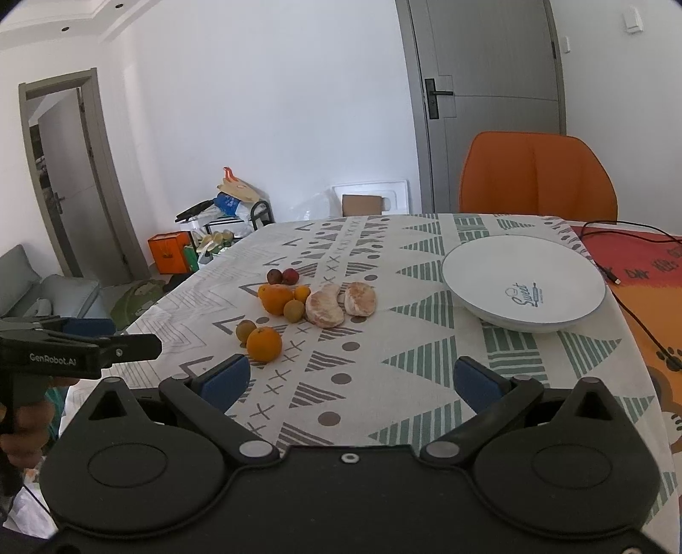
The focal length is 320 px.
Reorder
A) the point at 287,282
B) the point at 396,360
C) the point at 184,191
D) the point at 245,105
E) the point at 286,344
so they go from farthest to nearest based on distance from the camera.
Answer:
the point at 184,191 → the point at 245,105 → the point at 287,282 → the point at 286,344 → the point at 396,360

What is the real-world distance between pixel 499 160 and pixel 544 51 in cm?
121.0

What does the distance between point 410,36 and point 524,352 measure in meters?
1.753

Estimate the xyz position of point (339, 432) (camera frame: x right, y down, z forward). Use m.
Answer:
(-0.009, 0.121, 0.235)

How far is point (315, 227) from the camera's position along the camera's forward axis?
2.193 ft

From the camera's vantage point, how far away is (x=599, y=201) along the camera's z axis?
0.639m

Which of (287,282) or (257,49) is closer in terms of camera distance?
(287,282)

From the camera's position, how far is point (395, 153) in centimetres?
170.4

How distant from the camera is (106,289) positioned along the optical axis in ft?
8.108

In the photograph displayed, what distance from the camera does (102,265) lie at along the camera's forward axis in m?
2.437

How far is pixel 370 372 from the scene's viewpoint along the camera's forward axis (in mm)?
291

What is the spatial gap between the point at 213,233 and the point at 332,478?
219.4 centimetres

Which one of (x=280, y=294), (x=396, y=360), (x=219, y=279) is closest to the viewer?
(x=396, y=360)

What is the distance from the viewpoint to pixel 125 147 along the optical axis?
6.645 ft

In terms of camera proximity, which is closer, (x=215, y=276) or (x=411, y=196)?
(x=215, y=276)

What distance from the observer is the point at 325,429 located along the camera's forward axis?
24.0 cm

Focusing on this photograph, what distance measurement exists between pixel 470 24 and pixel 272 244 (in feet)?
5.362

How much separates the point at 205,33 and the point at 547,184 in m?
2.259

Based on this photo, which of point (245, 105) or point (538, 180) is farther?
point (245, 105)

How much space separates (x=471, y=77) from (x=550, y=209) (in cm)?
109.0

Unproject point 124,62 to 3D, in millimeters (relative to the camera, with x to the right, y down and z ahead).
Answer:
(-1945, -1886, 1697)

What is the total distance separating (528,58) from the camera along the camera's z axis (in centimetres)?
119.9

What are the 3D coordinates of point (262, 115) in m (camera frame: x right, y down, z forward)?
(-0.558, -1.055, 1.767)
